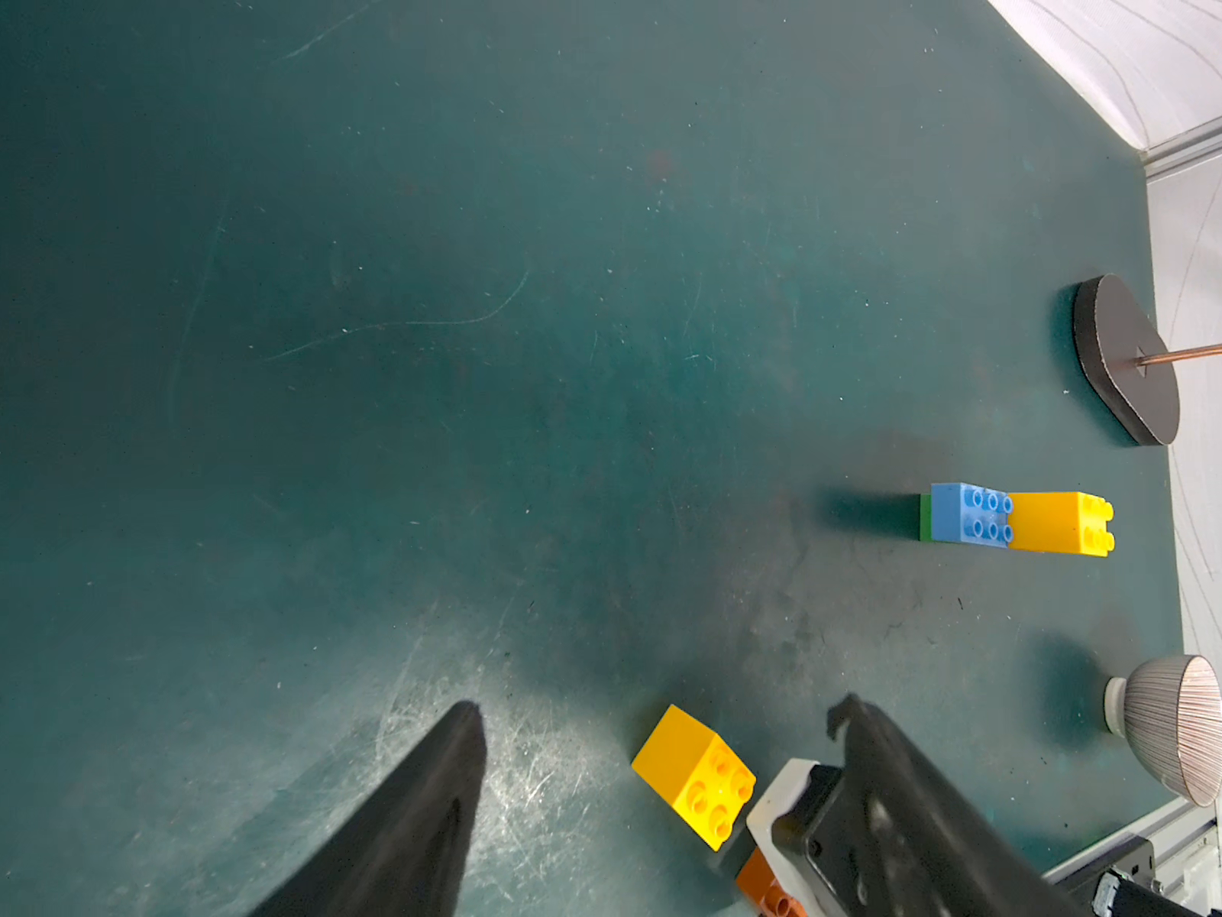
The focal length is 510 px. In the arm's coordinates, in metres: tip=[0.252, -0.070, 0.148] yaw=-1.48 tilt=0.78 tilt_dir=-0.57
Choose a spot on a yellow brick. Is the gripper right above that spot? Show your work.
Yellow brick: pixel (692, 769)
Spot straight below the gripper: (490, 618)
Gap right in the picture ≈ 0.075 m
Gap up in the picture ≈ -0.059 m
Picture right, in the arm's axes = (cos(yaw), sin(yaw)) = (cos(-1.48), sin(-1.48)) = (0.091, -0.996)
Picture up, in the arm's axes = (-sin(yaw), cos(yaw)) = (0.996, 0.091)
Move = gap right · picture right + gap up · picture up = 0.075 · (0.091, -0.996) + (-0.059) · (0.996, 0.091) = (-0.052, -0.080) m
Goal = tip + move = (0.252, -0.070) + (-0.052, -0.080) = (0.200, -0.150) m
Distance to move = √((-0.052)² + (-0.080)²) = 0.095 m
Lined up (within 0.02 m)? 0.095 ≥ 0.02, so no
